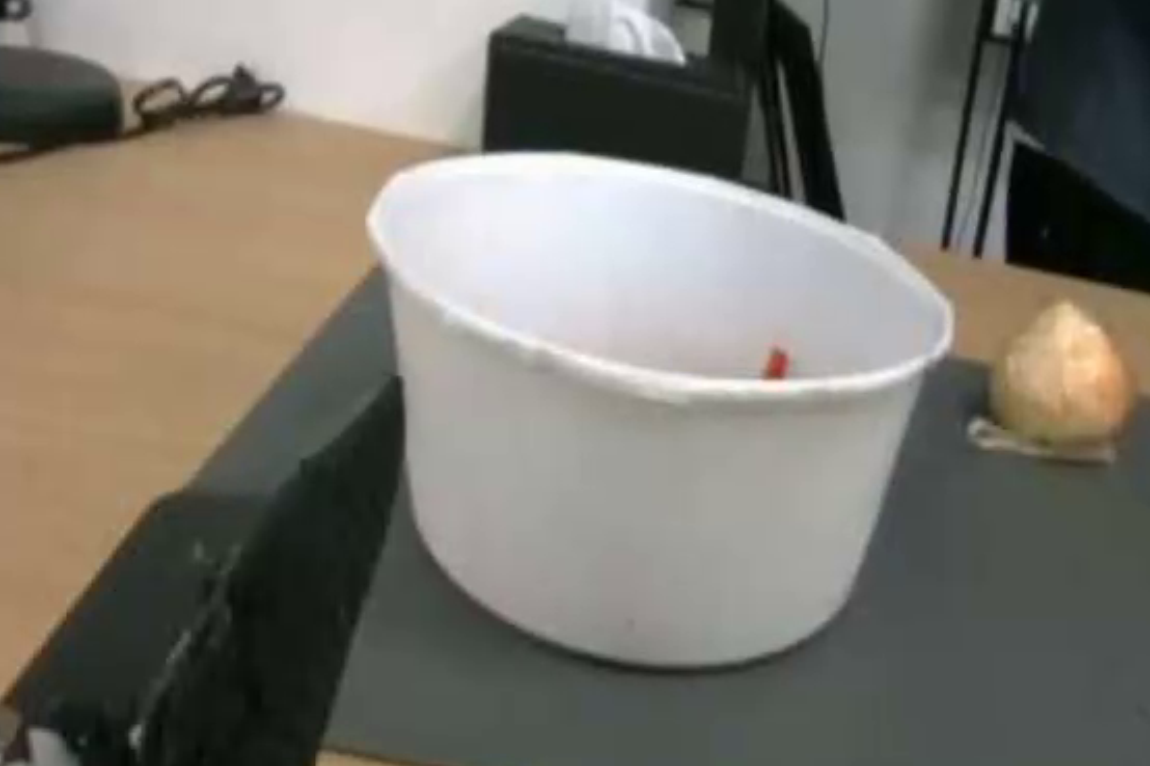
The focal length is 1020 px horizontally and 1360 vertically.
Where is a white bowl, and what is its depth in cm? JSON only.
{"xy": [663, 403], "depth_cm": 30.4}
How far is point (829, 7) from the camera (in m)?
2.932
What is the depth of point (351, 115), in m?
0.891
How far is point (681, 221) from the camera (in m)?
0.503
